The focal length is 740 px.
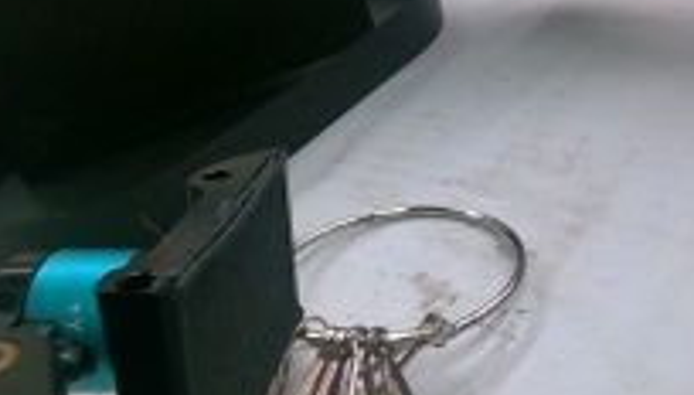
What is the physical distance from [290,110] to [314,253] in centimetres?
8.0

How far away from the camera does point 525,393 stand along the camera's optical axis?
210 millimetres

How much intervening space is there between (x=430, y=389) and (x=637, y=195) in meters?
0.112

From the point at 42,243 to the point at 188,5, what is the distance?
0.132m

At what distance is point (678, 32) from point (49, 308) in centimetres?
35.2

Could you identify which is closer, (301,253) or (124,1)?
(301,253)

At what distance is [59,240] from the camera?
29.9cm

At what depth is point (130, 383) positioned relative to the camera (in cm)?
7.8

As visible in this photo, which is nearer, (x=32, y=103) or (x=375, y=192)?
(x=375, y=192)

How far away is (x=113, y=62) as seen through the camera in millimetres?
367

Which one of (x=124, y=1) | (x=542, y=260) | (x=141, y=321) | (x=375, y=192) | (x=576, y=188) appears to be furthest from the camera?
(x=124, y=1)

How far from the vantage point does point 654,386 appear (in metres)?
0.200

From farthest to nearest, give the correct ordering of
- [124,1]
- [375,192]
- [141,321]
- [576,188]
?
[124,1] → [375,192] → [576,188] → [141,321]

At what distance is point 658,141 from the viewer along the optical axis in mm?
290

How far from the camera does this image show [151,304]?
75 mm

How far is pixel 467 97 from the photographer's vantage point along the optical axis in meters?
0.354

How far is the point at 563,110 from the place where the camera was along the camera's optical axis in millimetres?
324

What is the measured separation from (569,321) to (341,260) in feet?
0.296

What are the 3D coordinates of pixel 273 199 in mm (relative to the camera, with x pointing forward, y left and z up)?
(102, 9, 0)

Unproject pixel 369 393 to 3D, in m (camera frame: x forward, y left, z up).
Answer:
(0.210, -0.007, -0.055)

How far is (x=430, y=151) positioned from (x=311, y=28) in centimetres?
10.9

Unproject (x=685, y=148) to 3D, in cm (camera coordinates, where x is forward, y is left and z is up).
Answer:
(28.2, -13.7, 2.0)

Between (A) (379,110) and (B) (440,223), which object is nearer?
(B) (440,223)
